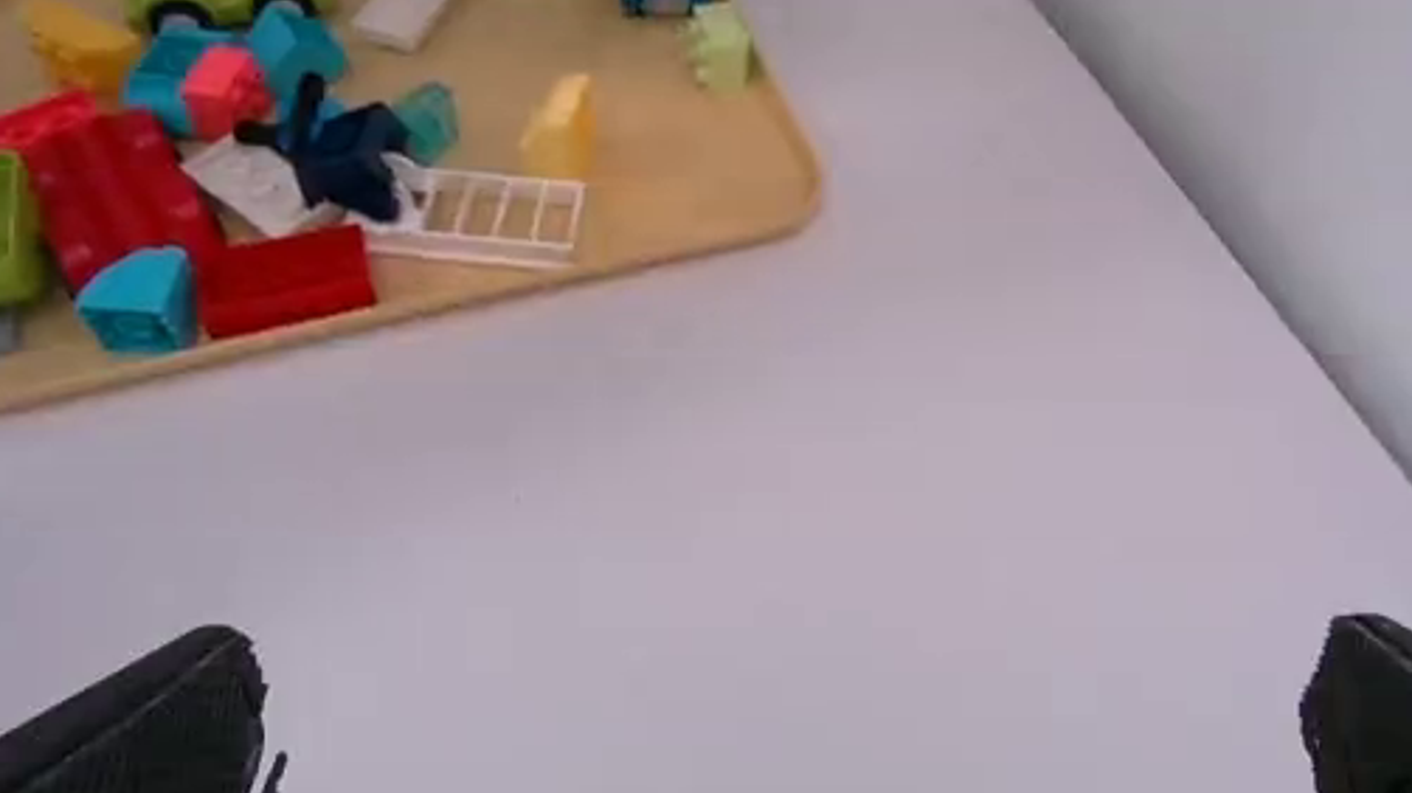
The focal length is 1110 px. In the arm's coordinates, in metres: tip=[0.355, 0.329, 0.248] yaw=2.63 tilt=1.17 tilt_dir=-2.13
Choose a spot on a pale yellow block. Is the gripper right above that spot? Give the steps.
Pale yellow block: pixel (561, 133)
Where the gripper would land: below the image
Gap right in the image ≈ -0.079 m
Gap up in the image ≈ 0.331 m
Image right, in the arm's axes = (cos(yaw), sin(yaw)) = (cos(2.63), sin(2.63)) = (-0.872, 0.490)
Image up, in the arm's axes = (-sin(yaw), cos(yaw)) = (-0.490, -0.872)
Move = gap right × image right + gap up × image up = -0.079 × (-0.872, 0.490) + 0.331 × (-0.490, -0.872) = (-0.093, -0.327) m
Goal = tip + move = (0.355, 0.329) + (-0.093, -0.327) = (0.262, 0.002) m
Distance to move = √((-0.093)² + (-0.327)²) = 0.340 m
Lined up (within 0.02 m)? 0.340 ≥ 0.02, so no
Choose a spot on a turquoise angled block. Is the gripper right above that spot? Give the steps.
Turquoise angled block: pixel (136, 307)
Where the gripper would land: below the image
Gap right in the image ≈ -0.221 m
Gap up in the image ≈ 0.221 m
Image right, in the arm's axes = (cos(yaw), sin(yaw)) = (cos(2.63), sin(2.63)) = (-0.872, 0.490)
Image up, in the arm's axes = (-sin(yaw), cos(yaw)) = (-0.490, -0.872)
Move = gap right × image right + gap up × image up = -0.221 × (-0.872, 0.490) + 0.221 × (-0.490, -0.872) = (0.084, -0.301) m
Goal = tip + move = (0.355, 0.329) + (0.084, -0.301) = (0.439, 0.028) m
Distance to move = √(0.084² + (-0.301)²) = 0.313 m
Lined up (within 0.02 m)? 0.313 ≥ 0.02, so no
